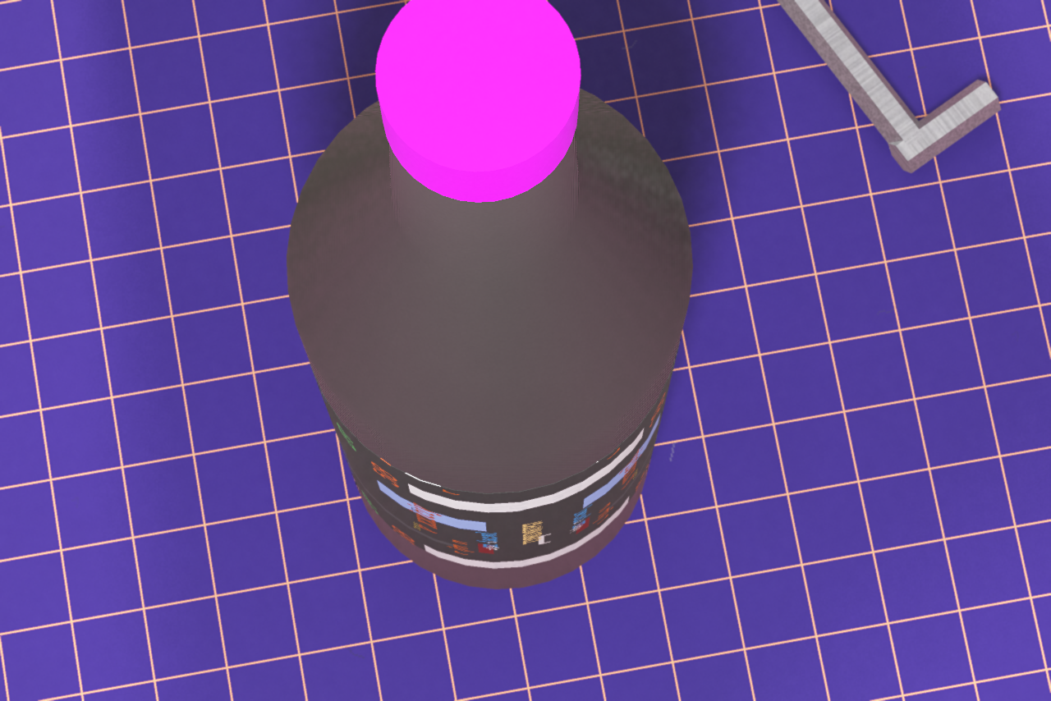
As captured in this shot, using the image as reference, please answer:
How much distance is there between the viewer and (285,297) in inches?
28.03

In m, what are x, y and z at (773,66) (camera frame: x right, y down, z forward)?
(0.064, -0.074, 0.725)

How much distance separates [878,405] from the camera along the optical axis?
2.316 feet

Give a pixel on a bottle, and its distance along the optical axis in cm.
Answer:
[491, 295], 47.3 cm

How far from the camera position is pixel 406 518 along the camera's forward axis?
2.027 feet

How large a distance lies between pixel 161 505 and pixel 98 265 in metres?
0.064

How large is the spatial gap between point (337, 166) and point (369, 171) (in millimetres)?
25

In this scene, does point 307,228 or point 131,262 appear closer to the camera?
point 307,228

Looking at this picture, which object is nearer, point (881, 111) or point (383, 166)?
point (383, 166)

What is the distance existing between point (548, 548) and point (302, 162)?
13.9 cm

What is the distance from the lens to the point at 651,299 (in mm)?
505

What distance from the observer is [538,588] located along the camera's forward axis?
0.696m

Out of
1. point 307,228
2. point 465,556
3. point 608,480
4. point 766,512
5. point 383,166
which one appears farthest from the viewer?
point 766,512

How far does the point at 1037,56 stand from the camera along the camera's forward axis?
0.725m

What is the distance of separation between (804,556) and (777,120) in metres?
0.113

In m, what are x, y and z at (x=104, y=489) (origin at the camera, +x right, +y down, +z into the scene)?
(-0.106, 0.035, 0.702)

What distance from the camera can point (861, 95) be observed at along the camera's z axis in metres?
0.716

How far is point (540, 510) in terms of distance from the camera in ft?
1.899
